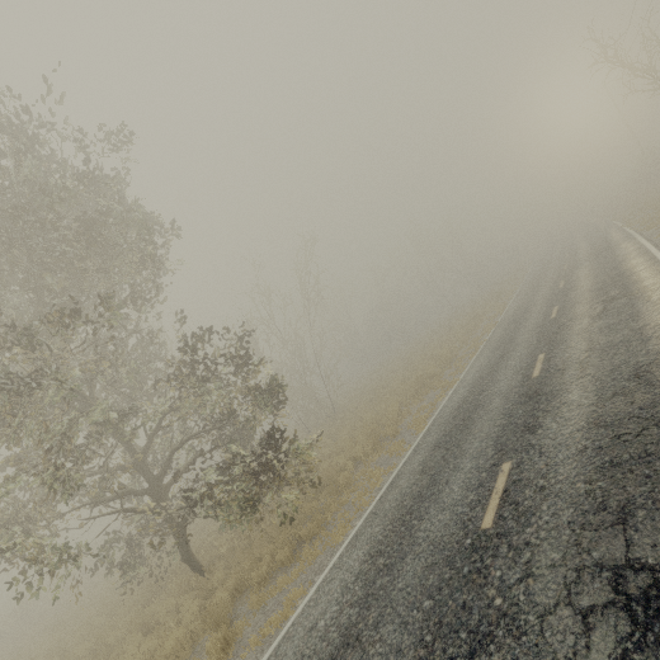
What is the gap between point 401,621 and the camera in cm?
496

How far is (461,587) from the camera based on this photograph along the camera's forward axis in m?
4.88

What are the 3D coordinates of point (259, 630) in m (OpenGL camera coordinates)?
(-1.37, -5.87, -7.48)

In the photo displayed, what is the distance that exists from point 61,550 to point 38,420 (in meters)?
2.64

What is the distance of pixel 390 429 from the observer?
1443cm

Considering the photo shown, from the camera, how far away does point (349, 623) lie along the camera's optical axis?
5.59 metres

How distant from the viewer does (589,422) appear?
22.2 ft

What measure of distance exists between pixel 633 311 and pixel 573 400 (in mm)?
4614

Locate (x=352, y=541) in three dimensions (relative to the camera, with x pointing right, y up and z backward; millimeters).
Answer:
(473, -4485, -8216)

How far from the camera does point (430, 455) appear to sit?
9916 mm

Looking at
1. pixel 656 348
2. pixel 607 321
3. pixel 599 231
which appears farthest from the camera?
pixel 599 231

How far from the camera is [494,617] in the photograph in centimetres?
416

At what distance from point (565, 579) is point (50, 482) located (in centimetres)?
934

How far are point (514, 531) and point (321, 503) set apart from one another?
8226 mm

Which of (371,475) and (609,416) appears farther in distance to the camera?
(371,475)

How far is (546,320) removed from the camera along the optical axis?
1540cm

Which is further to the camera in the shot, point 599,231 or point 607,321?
point 599,231

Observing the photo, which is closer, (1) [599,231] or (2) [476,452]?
(2) [476,452]

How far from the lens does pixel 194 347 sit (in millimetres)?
10545

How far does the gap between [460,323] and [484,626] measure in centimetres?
3102

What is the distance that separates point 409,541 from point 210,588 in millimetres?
7155

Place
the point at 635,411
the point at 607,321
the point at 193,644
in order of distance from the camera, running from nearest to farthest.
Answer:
the point at 635,411 → the point at 193,644 → the point at 607,321

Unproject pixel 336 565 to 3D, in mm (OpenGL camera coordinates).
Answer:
(142, -4659, -7633)
